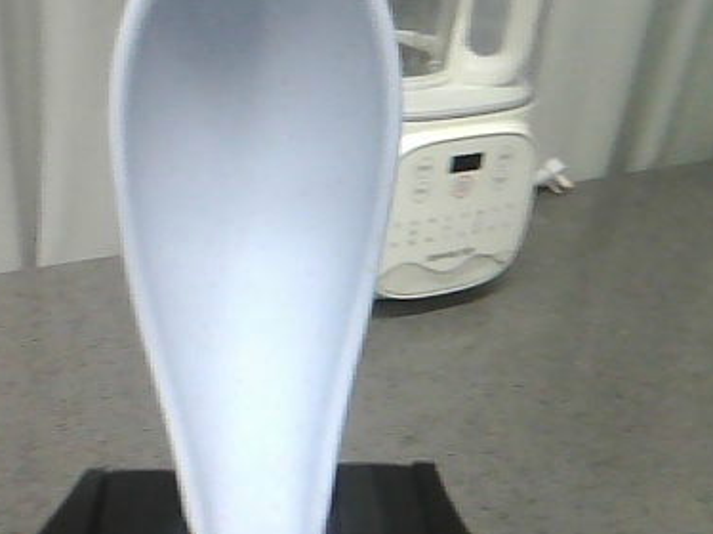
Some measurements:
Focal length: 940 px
As for the spot at (x=563, y=426) and the spot at (x=344, y=113), the farther away is the spot at (x=563, y=426).
The estimated depth of the spoon @ (x=252, y=241) from the camera is 4.9 inches.
Looking at the spot at (x=105, y=241) and the spot at (x=420, y=105), the camera sits closer to the spot at (x=420, y=105).
